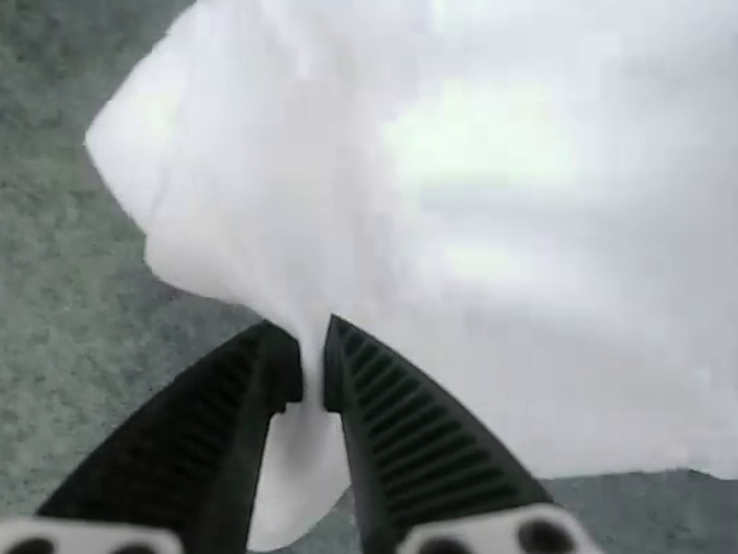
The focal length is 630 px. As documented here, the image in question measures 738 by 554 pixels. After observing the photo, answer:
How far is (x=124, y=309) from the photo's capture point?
0.535ft

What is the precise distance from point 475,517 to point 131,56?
111mm

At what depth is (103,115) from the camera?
137 mm

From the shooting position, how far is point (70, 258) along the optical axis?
0.511 feet

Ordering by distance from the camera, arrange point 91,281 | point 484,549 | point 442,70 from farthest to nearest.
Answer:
1. point 91,281
2. point 442,70
3. point 484,549

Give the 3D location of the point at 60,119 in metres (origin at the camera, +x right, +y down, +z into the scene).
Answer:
(-0.069, -0.035, 0.138)

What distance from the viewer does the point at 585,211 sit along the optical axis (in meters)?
0.14

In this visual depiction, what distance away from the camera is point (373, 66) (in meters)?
0.13

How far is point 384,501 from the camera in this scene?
0.287ft

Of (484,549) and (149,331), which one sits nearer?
(484,549)

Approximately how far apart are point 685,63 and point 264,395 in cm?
11.0

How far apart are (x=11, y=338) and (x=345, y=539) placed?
0.385 ft

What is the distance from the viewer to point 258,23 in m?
0.12

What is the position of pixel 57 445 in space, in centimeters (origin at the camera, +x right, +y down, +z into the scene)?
(-9.1, 5.0, 18.6)

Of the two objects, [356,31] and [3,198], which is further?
[3,198]

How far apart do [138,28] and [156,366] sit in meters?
0.09

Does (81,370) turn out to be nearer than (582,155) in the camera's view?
No

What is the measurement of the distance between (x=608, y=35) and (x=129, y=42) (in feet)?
0.33

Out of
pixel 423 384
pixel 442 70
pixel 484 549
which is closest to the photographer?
pixel 484 549

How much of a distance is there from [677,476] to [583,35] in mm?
135

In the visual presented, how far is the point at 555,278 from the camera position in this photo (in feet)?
0.49

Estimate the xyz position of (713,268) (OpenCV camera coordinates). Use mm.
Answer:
(81, -2, 153)

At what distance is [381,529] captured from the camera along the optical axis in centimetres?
8.4
